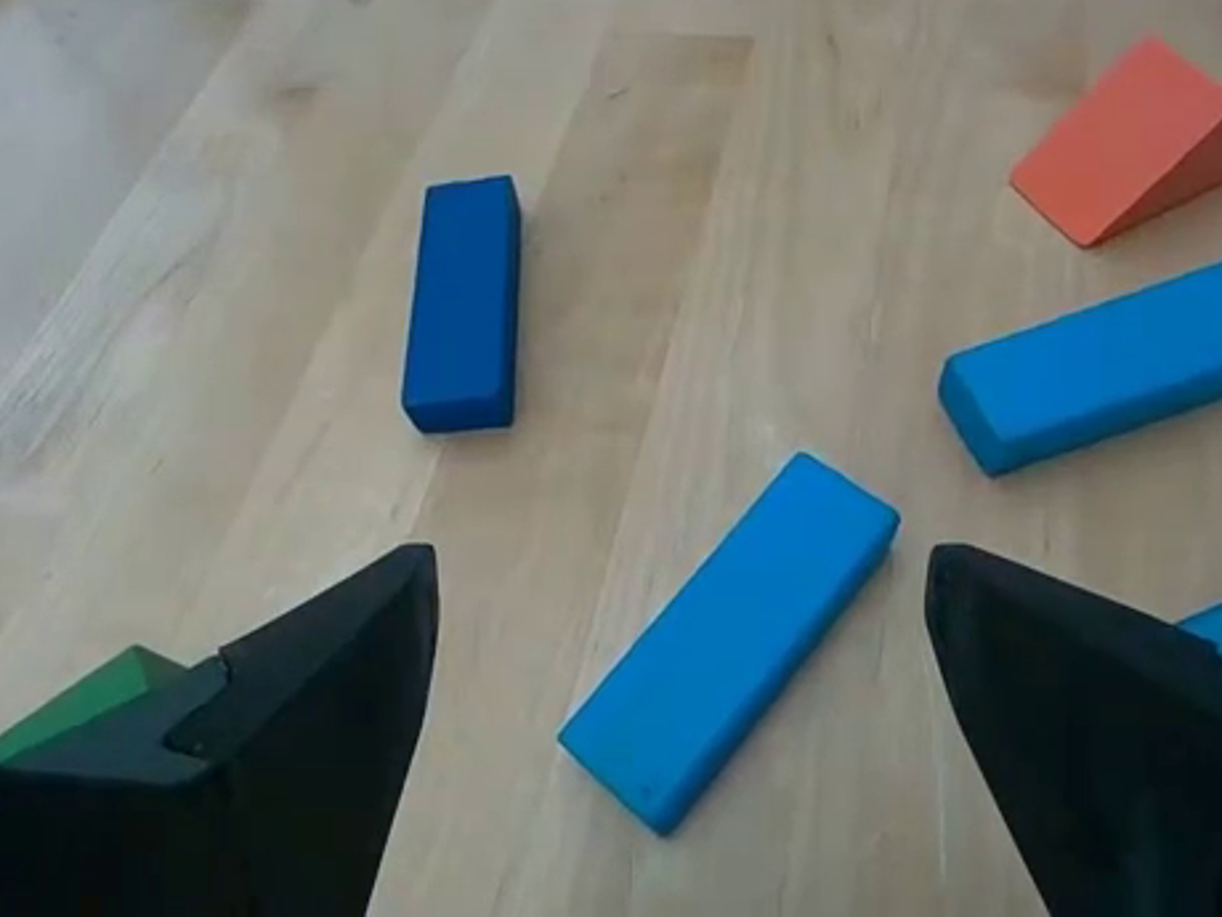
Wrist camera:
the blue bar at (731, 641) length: 2.9 in
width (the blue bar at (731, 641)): 1.0 in
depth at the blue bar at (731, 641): 6.3 in
